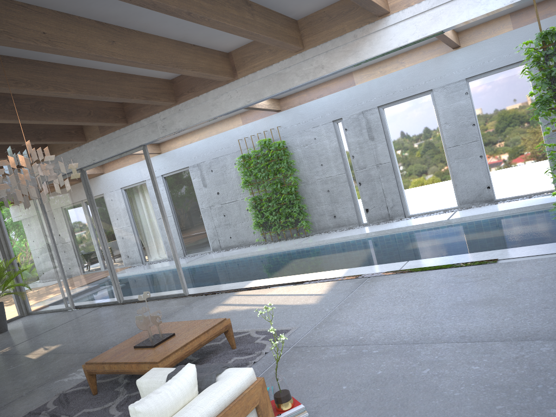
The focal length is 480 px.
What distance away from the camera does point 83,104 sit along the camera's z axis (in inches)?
296

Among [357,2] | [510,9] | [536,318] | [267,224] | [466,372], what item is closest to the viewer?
[466,372]

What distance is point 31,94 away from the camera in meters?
5.67

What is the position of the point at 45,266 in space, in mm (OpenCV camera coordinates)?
(-5056, 1257, 10463)

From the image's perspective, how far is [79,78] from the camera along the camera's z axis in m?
6.12

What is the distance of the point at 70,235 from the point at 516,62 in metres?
9.27

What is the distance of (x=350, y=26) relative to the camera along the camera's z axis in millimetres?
5886

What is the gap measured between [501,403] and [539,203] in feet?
20.7

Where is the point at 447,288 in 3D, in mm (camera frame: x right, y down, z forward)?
(1828, 863, 5186)

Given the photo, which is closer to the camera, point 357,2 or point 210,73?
point 357,2

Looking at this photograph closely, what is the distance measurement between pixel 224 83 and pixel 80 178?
4.09 meters

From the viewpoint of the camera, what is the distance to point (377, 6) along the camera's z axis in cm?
534

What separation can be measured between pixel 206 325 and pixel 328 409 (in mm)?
1952

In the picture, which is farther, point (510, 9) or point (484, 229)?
point (510, 9)

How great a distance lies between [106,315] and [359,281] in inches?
193

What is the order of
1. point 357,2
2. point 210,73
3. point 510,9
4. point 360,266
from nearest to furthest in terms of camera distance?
1. point 357,2
2. point 210,73
3. point 360,266
4. point 510,9

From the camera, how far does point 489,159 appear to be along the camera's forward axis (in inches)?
371

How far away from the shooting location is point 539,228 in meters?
6.88

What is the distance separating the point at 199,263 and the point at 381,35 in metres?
8.29

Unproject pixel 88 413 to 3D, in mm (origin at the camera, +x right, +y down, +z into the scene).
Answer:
(-1726, 1864, 4379)

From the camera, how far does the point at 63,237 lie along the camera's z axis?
1005 cm

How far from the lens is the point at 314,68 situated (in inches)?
247

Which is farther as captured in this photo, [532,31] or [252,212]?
[252,212]
